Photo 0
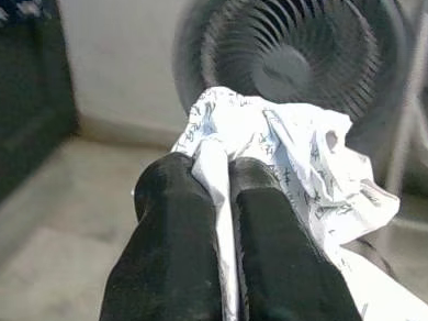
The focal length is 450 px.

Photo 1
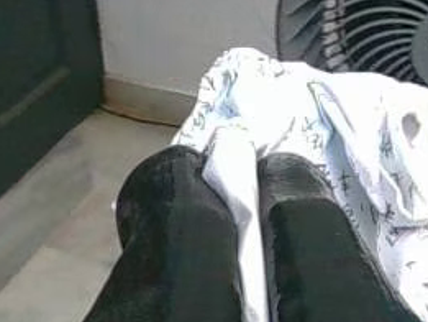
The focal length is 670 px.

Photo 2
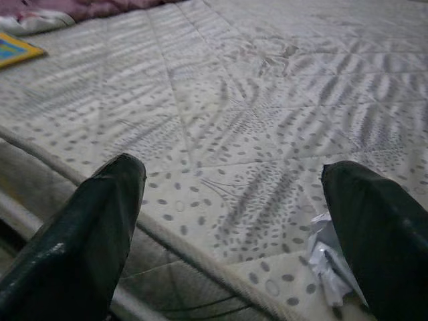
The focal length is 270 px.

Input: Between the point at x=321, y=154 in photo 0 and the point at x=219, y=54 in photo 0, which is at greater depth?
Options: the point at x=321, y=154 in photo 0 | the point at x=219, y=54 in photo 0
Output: the point at x=219, y=54 in photo 0
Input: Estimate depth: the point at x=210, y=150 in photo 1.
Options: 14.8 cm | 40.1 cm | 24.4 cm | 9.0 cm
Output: 9.0 cm
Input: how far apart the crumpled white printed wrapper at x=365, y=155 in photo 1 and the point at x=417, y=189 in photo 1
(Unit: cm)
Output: 1.0 cm.
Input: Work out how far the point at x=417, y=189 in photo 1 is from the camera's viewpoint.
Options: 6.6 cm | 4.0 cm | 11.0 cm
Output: 11.0 cm
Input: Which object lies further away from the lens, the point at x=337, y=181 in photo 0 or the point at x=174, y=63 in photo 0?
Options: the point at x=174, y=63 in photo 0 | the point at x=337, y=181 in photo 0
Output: the point at x=174, y=63 in photo 0
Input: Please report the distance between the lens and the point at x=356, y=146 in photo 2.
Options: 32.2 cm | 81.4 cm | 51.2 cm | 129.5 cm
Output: 32.2 cm
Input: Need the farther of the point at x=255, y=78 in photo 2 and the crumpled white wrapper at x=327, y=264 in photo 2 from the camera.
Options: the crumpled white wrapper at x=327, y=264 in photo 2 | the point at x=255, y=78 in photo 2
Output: the point at x=255, y=78 in photo 2
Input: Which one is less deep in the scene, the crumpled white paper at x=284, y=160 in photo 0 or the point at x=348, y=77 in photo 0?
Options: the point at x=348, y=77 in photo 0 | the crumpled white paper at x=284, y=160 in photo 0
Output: the crumpled white paper at x=284, y=160 in photo 0
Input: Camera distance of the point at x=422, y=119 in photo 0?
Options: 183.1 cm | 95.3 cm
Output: 95.3 cm
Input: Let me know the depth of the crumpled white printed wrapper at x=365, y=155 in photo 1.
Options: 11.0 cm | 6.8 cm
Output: 11.0 cm
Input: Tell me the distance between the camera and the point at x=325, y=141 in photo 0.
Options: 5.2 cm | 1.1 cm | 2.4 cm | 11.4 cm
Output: 11.4 cm
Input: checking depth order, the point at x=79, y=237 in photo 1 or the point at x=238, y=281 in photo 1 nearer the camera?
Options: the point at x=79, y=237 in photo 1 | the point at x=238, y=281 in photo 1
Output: the point at x=238, y=281 in photo 1
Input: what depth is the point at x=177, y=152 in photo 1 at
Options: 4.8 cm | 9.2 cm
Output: 9.2 cm
